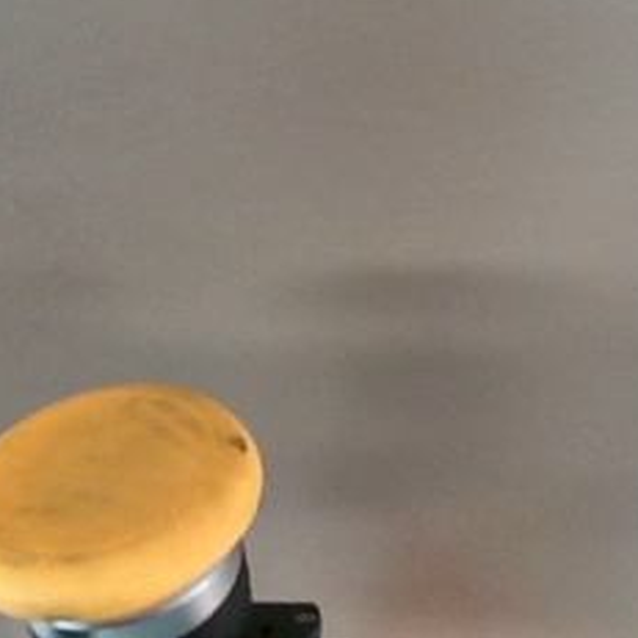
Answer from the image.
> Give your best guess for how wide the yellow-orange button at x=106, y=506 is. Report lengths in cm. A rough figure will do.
approximately 4 cm
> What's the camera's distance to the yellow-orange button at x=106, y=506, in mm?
approximately 127 mm
